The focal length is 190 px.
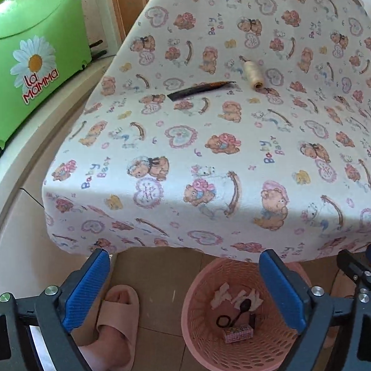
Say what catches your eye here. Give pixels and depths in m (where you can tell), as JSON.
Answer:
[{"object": "tan tiled floor", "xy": [159, 269], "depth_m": 0.507}, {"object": "daisy logo", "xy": [35, 62]}, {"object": "small pink printed box", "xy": [237, 333], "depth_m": 0.342}, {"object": "black ring", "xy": [223, 321]}, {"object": "thin dark strip", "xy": [200, 89], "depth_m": 0.239}]

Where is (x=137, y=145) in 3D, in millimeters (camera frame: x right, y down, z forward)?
(-48, -40, 185)

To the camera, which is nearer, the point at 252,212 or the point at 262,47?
the point at 252,212

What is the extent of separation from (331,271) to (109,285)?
697 millimetres

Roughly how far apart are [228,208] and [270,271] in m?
0.061

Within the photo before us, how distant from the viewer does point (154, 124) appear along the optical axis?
205mm

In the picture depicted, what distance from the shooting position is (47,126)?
0.763 ft

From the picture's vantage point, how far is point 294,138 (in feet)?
0.581

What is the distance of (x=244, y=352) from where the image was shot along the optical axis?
269 mm

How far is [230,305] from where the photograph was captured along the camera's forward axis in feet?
1.400

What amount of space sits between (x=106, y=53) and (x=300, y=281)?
572mm

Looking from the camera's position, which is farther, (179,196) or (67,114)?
(67,114)

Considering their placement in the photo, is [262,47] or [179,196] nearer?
[179,196]

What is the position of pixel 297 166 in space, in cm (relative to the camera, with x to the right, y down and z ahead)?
(10.3, -1.9, 15.4)

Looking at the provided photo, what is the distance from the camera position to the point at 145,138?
0.625 feet

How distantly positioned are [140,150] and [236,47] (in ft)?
0.747

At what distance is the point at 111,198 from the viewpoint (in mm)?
155

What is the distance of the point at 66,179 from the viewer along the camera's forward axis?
167 millimetres
